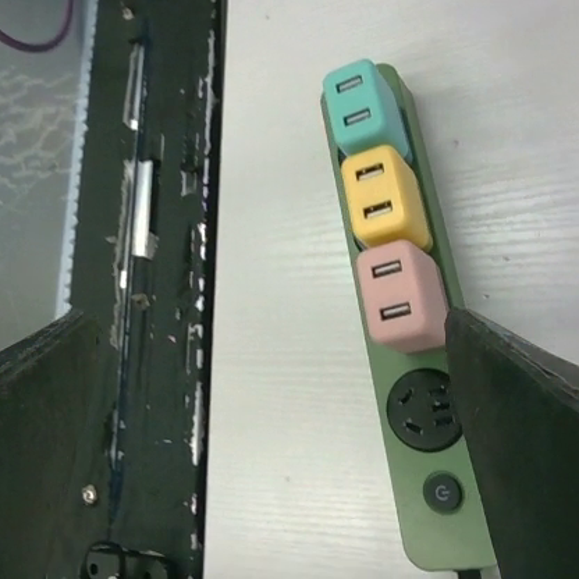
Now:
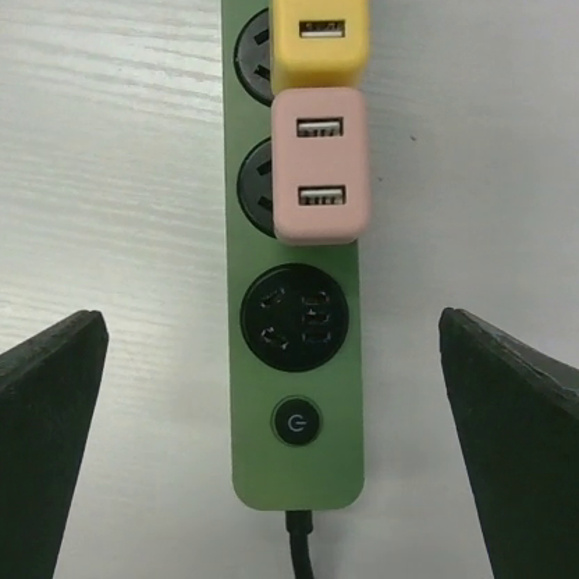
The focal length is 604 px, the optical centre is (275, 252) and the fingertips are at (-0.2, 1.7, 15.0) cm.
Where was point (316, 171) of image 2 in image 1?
[389, 297]
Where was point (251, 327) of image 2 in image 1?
[395, 421]
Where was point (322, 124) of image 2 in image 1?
[388, 267]
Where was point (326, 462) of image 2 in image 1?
[473, 525]
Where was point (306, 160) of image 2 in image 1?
[381, 291]
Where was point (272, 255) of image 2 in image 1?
[402, 366]
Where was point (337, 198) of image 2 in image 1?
[406, 311]
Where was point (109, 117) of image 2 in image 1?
[292, 295]
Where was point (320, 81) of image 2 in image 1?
[384, 240]
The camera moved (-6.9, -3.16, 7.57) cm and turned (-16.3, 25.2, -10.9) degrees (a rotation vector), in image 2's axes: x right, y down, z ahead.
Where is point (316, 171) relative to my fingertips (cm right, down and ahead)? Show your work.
Match in image 1: (389, 297)
Lens distortion: small
With the camera's turn undone = (389, 297) rotated by (16.3, -25.2, 10.9) degrees = (124, 116)
Parallax in x = 124 − 316 = -192 px
Pixels from centre = 124 − 275 = -151 px
Depth = (focal length × move right − pixels from centre × move ahead) / parallax = (604 × (-6.9) − (-151) × 7.57) / (-192) = (-4167.6 − (-1143.07)) / (-192) = -3024.53 / (-192) = 15.8 cm
Right of the camera = (x − centre x) × depth / focal length = (316 − 275) × 15.8 / 604 = 1.1 cm
Down from the camera = (y − centre y) × depth / focal length = (171 − 252) × 15.8 / 604 = -2.1 cm
Offset = (right, down, depth) − fingertips = (1.1, -2.1, 15.8) − (-0.2, 1.7, 15.0) = (1.3, -3.8, 0.8) cm
If I closed now, would that point be between the fingertips? no
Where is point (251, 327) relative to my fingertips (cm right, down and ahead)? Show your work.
Match in image 1: (395, 421)
Lens distortion: small
With the camera's turn undone = (395, 421) rotated by (16.3, -25.2, 10.9) degrees = (108, 238)
Parallax in x = 108 − 251 = -143 px
Pixels from centre = 108 − 275 = -167 px
Depth = (focal length × move right − pixels from centre × move ahead) / parallax = (604 × (-6.9) − (-167) × 7.57) / (-143) = (-4167.6 − (-1264.19)) / (-143) = -2903.41 / (-143) = 20.3 cm
Right of the camera = (x − centre x) × depth / focal length = (251 − 275) × 20.3 / 604 = -0.8 cm
Down from the camera = (y − centre y) × depth / focal length = (327 − 252) × 20.3 / 604 = 2.5 cm
Offset = (right, down, depth) − fingertips = (-0.8, 2.5, 20.3) − (-0.2, 1.7, 15.0) = (-0.6, 0.8, 5.3) cm
If I closed now, would that point be between the fingertips? no
